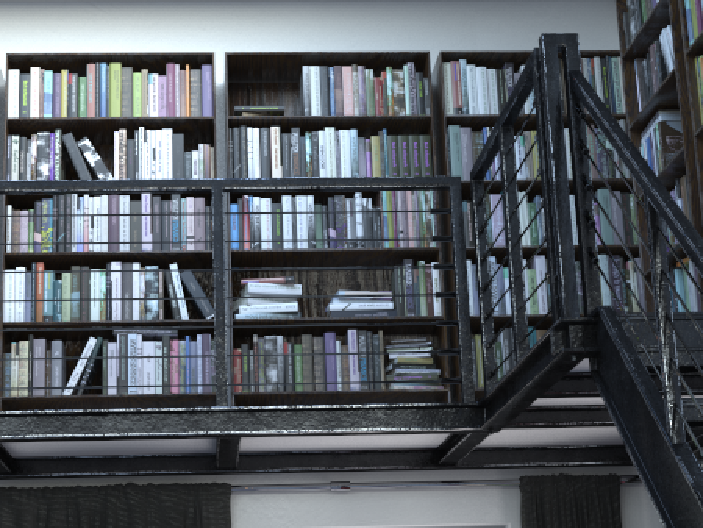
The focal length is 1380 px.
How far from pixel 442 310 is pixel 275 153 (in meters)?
0.94

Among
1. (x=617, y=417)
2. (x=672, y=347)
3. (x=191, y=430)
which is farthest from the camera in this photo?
(x=191, y=430)

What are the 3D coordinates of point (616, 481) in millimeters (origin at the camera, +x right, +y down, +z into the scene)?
(1063, 878, 5595)

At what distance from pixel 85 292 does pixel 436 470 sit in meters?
1.59

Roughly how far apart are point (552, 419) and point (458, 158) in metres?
1.39

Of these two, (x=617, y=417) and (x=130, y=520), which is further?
(x=130, y=520)

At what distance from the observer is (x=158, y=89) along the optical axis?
572 cm

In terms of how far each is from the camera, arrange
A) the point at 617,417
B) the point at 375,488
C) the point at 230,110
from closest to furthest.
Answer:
the point at 617,417 < the point at 375,488 < the point at 230,110

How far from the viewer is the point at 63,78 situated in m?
5.69

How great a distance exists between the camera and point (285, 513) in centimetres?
552

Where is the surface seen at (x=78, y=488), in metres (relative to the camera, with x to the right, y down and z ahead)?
(-1.07, 0.88, 5.37)

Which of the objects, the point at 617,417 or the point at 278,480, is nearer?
the point at 617,417

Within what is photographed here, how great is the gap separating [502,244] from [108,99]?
172 centimetres

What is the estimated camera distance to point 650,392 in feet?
10.7

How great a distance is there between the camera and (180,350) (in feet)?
17.7

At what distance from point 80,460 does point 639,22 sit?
2720 mm

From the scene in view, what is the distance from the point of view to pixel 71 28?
6.04 metres

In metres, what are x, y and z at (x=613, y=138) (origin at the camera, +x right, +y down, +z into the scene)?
(0.65, -0.31, 3.50)

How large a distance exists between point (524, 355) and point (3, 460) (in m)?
2.32

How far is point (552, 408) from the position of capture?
4.78 meters

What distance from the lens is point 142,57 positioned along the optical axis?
5751 millimetres

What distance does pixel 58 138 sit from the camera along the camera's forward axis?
5614 mm

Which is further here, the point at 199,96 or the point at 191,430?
the point at 199,96
